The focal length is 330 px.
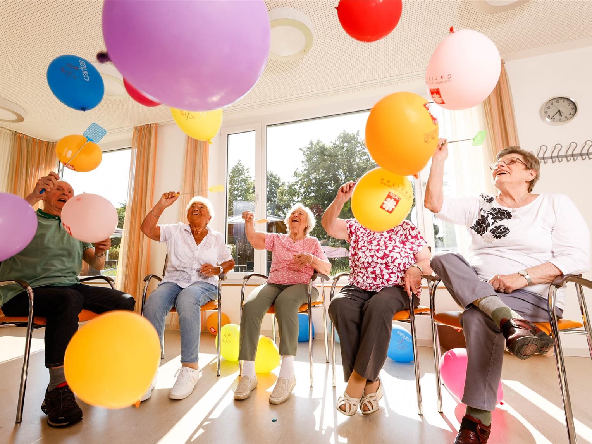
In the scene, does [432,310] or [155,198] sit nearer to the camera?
[432,310]

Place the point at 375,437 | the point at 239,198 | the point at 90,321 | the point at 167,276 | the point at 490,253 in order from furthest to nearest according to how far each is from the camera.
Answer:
the point at 239,198, the point at 167,276, the point at 490,253, the point at 375,437, the point at 90,321

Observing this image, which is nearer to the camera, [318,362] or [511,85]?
[318,362]

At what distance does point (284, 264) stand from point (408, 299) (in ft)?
2.72

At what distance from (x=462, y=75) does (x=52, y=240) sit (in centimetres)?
211

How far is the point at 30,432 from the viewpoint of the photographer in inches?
52.1

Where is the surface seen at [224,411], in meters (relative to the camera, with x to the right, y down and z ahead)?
(-0.33, 0.88, 1.52)

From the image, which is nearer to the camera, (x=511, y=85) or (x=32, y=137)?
(x=511, y=85)

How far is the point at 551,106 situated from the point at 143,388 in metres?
3.42

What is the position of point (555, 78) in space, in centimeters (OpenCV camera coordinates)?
(214, -119, 276)

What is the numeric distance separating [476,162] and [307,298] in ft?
6.44

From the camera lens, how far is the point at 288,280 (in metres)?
2.11

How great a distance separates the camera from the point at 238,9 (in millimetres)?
743

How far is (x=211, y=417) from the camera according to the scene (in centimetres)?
145

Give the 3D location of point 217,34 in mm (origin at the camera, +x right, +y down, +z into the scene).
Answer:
(-175, -416, 728)

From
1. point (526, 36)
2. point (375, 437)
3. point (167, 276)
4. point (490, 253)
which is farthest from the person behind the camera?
point (526, 36)

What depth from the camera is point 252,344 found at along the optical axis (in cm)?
183

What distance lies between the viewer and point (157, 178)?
3.88 metres

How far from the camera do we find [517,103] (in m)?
2.81

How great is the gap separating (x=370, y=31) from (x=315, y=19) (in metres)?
1.40

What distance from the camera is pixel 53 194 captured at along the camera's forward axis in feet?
5.85

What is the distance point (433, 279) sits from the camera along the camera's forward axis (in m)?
1.55

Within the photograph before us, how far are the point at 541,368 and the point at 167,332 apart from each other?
3137mm
